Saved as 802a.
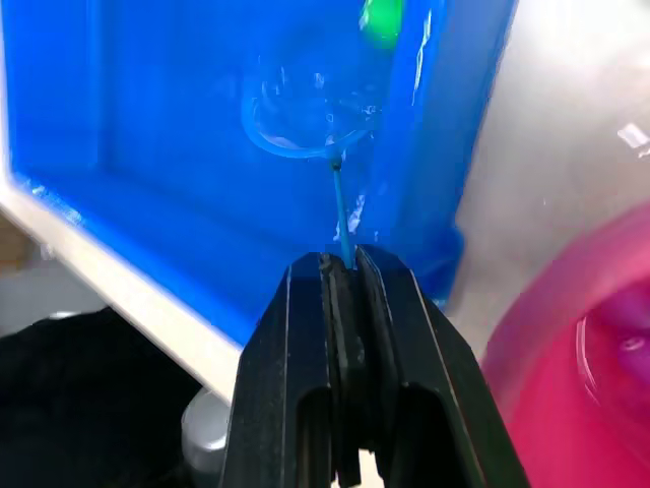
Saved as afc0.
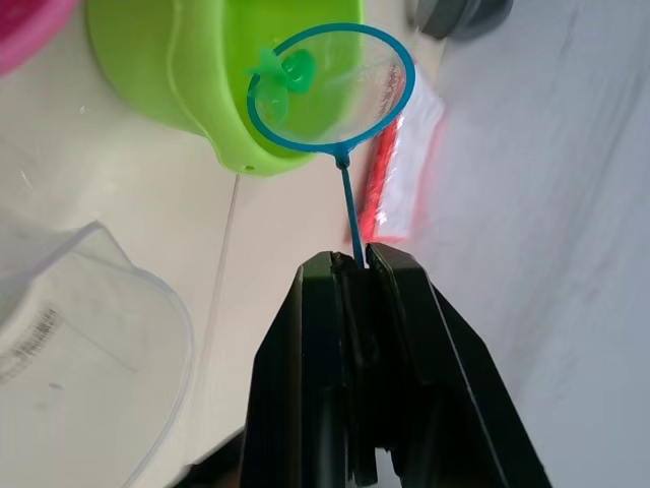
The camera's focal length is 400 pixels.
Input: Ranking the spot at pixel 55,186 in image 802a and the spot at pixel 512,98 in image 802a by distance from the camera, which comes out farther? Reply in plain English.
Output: The spot at pixel 55,186 in image 802a, it's more distant.
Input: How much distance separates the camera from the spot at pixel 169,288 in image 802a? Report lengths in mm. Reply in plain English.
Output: Estimated at 168 mm.
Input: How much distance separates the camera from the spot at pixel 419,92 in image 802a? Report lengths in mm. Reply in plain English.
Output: Depth: 101 mm.
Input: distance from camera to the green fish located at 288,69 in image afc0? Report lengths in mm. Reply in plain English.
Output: About 174 mm from the camera.
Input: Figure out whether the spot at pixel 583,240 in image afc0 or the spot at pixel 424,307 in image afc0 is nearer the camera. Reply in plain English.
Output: It looks like the spot at pixel 424,307 in image afc0 is nearer.
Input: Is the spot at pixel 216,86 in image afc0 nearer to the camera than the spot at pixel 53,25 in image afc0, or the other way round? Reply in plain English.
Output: The spot at pixel 53,25 in image afc0 sits closer.
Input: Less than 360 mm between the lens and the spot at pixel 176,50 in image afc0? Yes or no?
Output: yes
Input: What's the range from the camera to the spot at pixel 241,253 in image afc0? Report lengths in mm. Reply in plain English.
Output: Around 338 mm.
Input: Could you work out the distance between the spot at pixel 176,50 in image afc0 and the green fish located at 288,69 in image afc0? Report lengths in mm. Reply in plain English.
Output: Estimated: 46 mm.
